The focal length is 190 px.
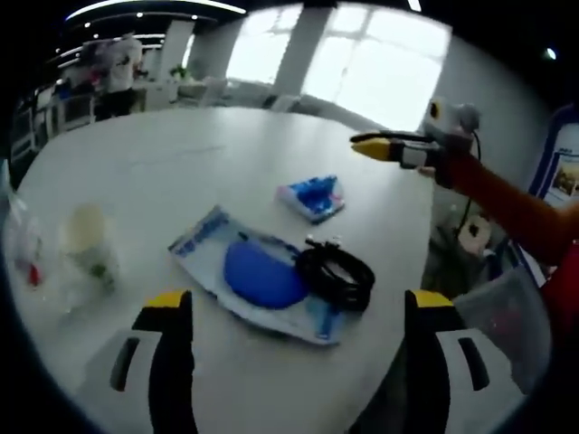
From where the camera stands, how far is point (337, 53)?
6.415 ft

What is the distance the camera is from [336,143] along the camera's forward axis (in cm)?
94.5

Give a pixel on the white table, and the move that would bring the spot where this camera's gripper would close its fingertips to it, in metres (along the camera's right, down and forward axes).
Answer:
(181, 154), offset (-0.284, -0.195, 0.274)

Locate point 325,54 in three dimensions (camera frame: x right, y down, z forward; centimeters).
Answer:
(40.5, -228.2, 206.5)

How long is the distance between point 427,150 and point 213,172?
389 mm

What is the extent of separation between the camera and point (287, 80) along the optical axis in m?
2.563

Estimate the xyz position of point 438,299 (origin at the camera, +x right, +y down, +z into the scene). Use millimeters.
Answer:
(77, 47, 75)

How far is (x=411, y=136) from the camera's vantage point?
0.237m

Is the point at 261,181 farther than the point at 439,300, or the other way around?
the point at 261,181

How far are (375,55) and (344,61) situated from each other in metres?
0.464

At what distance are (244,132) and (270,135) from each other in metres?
0.104

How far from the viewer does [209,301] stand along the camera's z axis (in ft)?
0.571

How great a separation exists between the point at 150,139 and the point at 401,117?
7.771ft

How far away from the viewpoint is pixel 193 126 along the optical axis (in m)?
0.583

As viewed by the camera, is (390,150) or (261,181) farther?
(261,181)

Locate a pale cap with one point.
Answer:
[89, 222]

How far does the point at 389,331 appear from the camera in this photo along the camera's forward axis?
0.654 feet

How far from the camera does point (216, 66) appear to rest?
3.421m

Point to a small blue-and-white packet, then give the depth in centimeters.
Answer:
[314, 197], 37.2 centimeters

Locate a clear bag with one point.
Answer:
(204, 237)

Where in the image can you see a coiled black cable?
[338, 274]

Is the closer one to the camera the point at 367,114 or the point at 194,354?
the point at 194,354
